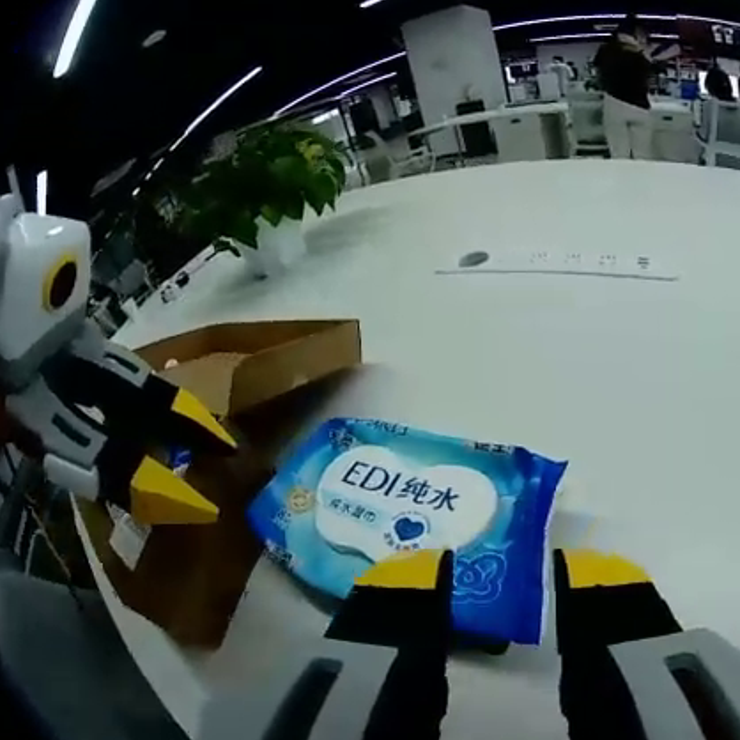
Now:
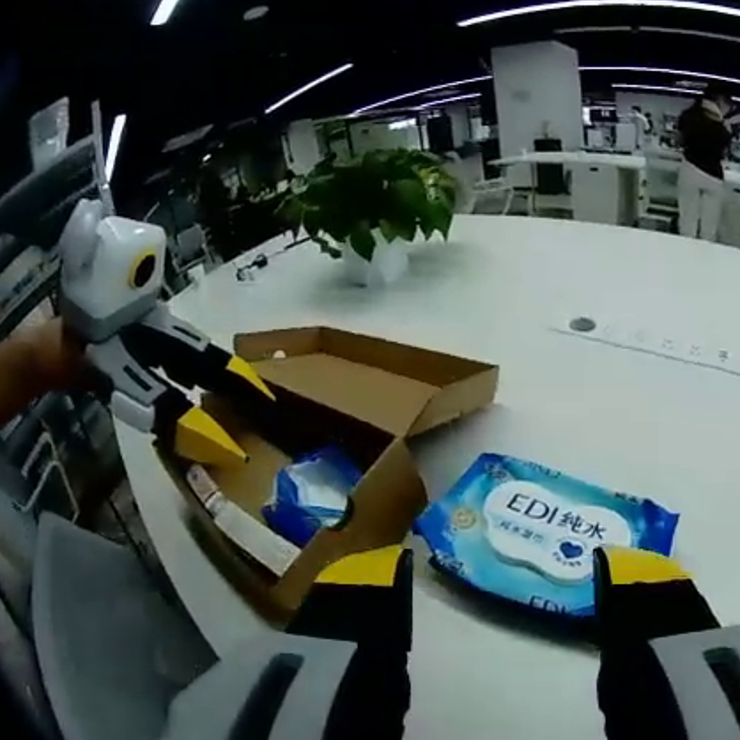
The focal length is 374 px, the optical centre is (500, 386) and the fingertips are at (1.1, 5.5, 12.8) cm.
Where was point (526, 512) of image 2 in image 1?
[362, 484]
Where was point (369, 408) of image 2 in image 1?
[214, 394]
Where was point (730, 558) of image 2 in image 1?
[649, 505]
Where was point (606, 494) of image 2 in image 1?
[462, 447]
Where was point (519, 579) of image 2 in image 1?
[346, 570]
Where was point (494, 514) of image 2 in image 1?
[327, 491]
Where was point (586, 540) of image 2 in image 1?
[430, 514]
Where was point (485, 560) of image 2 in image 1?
[317, 549]
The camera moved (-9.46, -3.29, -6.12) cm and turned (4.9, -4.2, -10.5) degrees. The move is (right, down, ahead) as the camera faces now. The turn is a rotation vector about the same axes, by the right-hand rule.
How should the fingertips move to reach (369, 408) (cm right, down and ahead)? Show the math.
Match in image 1: (214, 394)
Lens distortion: too large to triangulate
Depth ≈ 31.6 cm
Right of the camera ≈ -11.6 cm
Down from the camera ≈ 1.9 cm
From the fingertips = (right, down, depth) − fingertips = (-11.6, 1.9, 31.6) − (1.1, 5.5, 12.8) = (-12.7, -3.6, 18.8) cm
Would the fingertips close on that exact spot? no
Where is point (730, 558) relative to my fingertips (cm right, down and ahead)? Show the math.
Match in image 1: (649, 505)
Lens distortion: too large to triangulate
Depth ≈ 24.3 cm
Right of the camera ≈ 19.0 cm
Down from the camera ≈ 14.3 cm
From the fingertips = (right, down, depth) − fingertips = (19.0, 14.3, 24.3) − (1.1, 5.5, 12.8) = (17.9, 8.8, 11.5) cm
Would the fingertips close on that exact spot? no
